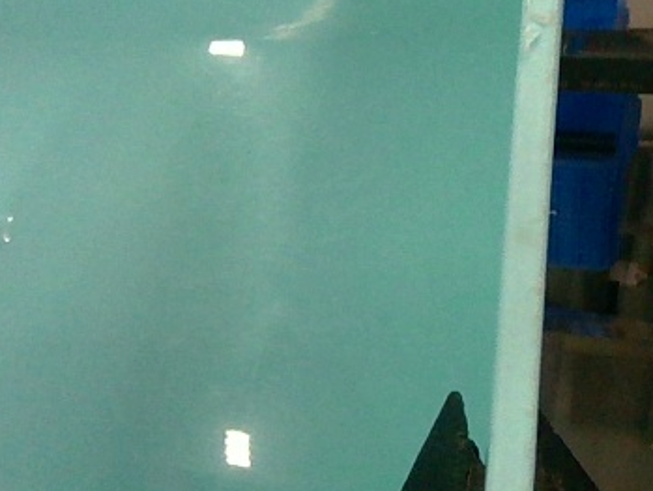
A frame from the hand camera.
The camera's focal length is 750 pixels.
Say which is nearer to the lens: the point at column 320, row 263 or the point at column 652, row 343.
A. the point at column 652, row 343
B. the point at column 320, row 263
B. the point at column 320, row 263
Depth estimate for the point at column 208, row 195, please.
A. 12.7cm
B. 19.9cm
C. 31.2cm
B. 19.9cm
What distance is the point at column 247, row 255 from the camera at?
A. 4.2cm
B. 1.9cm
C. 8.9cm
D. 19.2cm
D. 19.2cm
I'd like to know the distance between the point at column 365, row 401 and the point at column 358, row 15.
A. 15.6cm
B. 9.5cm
B. 9.5cm
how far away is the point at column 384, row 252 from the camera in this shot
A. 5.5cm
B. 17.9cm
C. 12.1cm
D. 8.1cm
B. 17.9cm
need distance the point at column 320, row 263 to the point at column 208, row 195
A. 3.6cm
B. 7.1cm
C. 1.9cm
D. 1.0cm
A. 3.6cm
